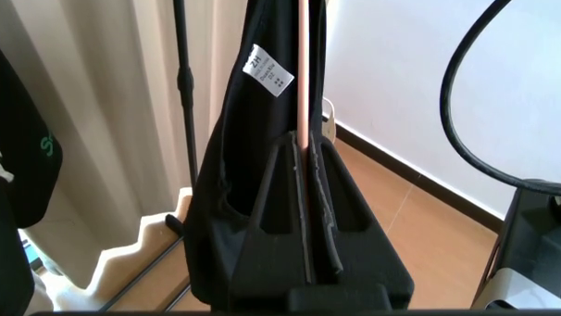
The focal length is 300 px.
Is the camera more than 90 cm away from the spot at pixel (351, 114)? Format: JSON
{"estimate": true}

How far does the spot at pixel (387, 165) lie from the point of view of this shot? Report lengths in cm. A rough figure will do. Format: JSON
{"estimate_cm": 162}

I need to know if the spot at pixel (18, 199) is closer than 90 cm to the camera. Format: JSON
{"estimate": true}

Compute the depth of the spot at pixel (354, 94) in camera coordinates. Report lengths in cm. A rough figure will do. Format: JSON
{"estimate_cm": 153}

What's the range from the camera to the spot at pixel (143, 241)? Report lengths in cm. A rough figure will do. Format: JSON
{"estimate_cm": 119}

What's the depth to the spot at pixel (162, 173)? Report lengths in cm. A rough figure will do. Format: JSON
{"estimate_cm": 109}

